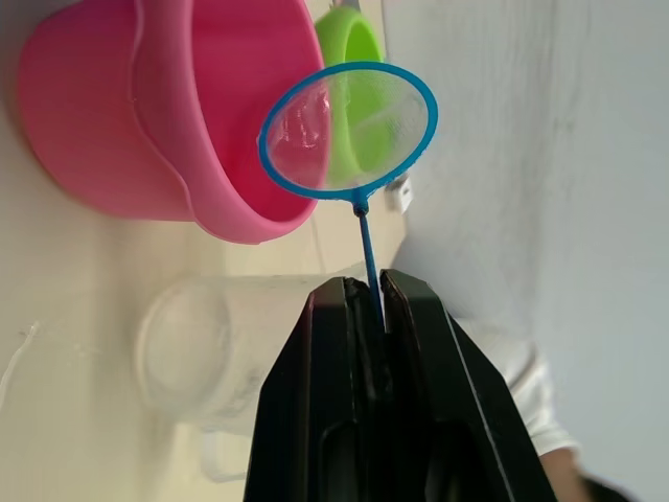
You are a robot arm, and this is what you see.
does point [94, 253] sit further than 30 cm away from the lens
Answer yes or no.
no
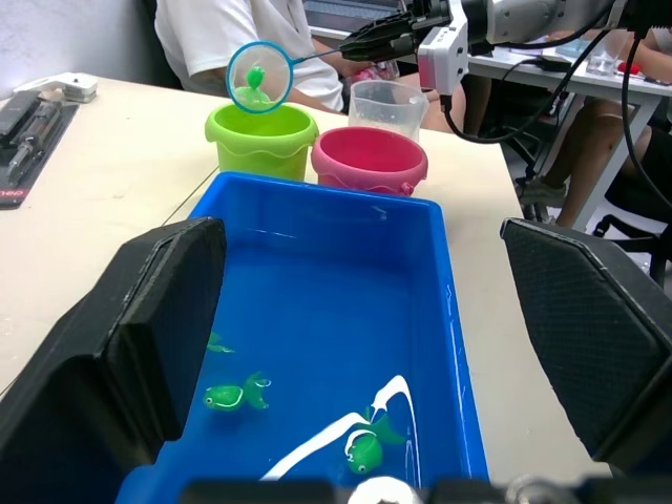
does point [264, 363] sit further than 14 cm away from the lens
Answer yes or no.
yes
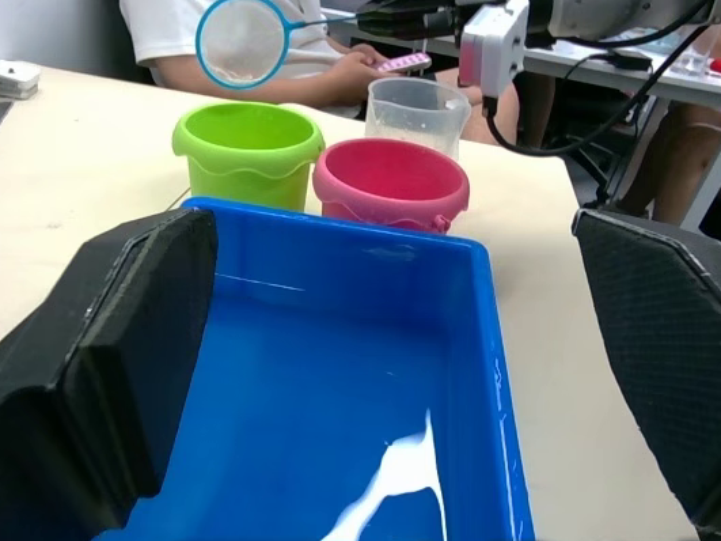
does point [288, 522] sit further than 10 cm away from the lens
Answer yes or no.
yes
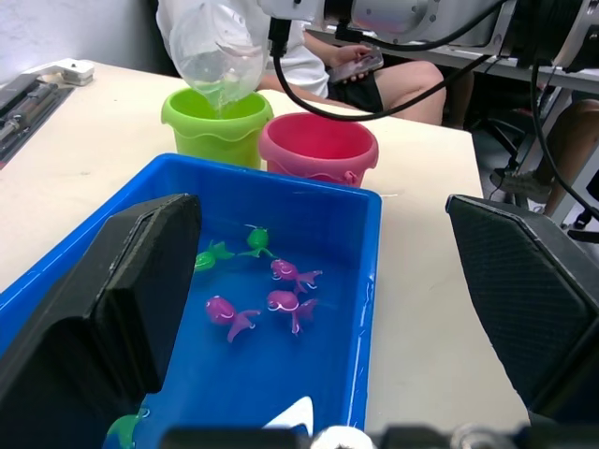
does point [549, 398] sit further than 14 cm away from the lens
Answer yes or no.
no
